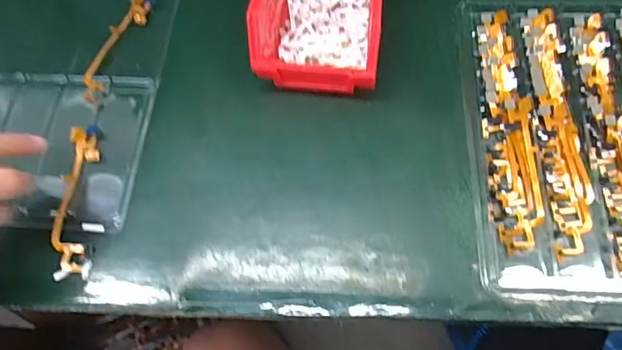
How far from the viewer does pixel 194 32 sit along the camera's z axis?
452 mm

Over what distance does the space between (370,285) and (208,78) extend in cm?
23.3

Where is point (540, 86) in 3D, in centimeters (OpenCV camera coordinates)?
(19.8, -7.7, 39.5)

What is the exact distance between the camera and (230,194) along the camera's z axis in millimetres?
385

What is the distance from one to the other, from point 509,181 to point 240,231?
0.218m

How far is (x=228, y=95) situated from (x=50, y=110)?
16.2cm

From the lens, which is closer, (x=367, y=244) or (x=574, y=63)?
(x=367, y=244)

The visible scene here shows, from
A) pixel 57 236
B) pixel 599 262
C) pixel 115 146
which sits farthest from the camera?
pixel 115 146

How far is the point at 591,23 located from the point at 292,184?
315 millimetres

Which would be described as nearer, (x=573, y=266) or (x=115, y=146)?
(x=573, y=266)

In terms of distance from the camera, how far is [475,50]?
0.421 meters

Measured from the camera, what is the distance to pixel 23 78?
446 millimetres

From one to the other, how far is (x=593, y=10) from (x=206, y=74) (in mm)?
366

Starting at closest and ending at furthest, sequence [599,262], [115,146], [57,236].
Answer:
[599,262], [57,236], [115,146]

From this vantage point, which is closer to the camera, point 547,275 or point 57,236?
point 547,275

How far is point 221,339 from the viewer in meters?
0.527

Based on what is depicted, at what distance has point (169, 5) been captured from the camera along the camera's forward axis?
18.42 inches

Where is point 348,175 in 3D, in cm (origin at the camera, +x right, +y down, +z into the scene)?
(3.1, 0.0, 38.1)

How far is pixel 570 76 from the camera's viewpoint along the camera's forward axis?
0.400 metres

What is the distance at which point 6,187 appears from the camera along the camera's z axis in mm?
314

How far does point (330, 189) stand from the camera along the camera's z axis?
1.241ft

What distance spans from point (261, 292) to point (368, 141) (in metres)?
0.148

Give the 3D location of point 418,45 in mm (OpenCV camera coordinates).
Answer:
(101, -121, 431)
